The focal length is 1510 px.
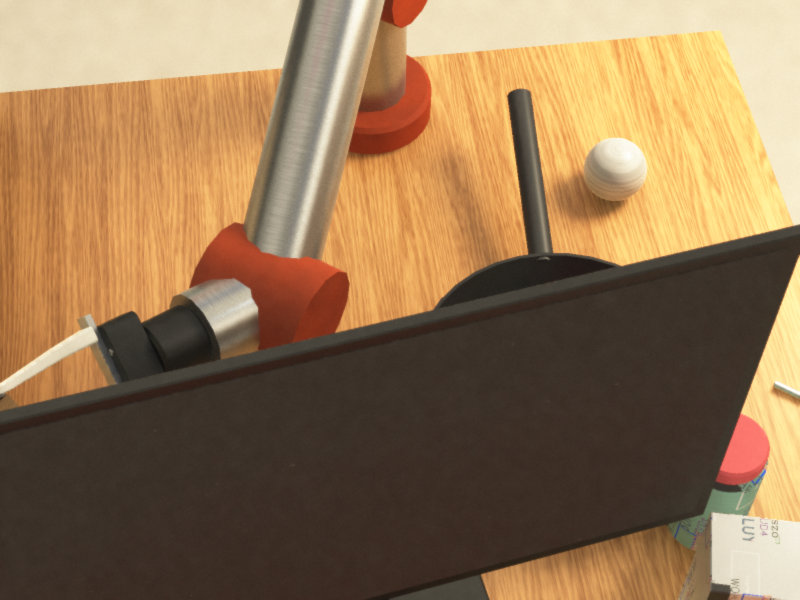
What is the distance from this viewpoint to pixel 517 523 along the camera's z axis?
994 millimetres

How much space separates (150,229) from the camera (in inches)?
53.05

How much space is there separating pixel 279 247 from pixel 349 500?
0.997 feet

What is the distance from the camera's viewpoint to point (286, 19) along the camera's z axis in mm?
2555

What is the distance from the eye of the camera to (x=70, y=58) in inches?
98.13

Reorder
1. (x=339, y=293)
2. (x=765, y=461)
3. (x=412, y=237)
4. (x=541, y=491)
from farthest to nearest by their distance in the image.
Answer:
(x=412, y=237) → (x=339, y=293) → (x=765, y=461) → (x=541, y=491)

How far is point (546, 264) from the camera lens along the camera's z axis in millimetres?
1283

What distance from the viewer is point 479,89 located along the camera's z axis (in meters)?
1.456

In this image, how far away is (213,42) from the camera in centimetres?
252.0

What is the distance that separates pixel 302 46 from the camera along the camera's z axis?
46.52 inches

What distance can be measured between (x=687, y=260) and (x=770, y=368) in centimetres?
49.7

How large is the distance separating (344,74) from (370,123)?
0.667 ft

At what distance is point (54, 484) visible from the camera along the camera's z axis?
0.794 meters

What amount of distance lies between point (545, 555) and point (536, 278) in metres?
0.309

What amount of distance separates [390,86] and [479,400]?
57.7 cm

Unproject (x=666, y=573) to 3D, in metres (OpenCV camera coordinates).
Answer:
(0.204, 0.209, 1.156)

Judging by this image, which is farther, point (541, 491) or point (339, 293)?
point (339, 293)

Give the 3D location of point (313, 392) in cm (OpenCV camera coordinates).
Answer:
(-4.6, 4.9, 79.7)

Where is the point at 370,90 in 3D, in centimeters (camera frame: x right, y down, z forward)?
(-2.7, -18.9, 136.6)

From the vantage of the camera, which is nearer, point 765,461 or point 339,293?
point 765,461

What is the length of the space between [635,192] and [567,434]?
0.484 m

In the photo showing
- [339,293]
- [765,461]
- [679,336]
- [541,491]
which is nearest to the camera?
[679,336]

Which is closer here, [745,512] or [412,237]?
[745,512]
